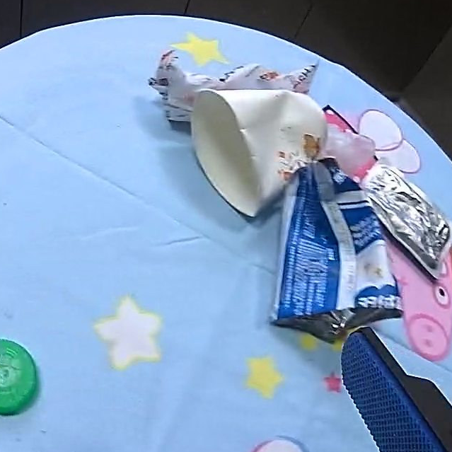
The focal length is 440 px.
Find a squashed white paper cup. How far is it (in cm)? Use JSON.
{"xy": [251, 154], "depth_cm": 25.5}
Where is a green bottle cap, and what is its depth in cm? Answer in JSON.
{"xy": [10, 377], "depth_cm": 18.8}
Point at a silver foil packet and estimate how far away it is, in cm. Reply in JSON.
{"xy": [410, 221], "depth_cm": 30.8}
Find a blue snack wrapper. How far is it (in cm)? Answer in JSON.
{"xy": [329, 260], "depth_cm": 24.7}
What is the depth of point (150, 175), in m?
0.28
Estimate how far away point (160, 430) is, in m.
0.20
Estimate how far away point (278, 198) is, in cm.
30.0
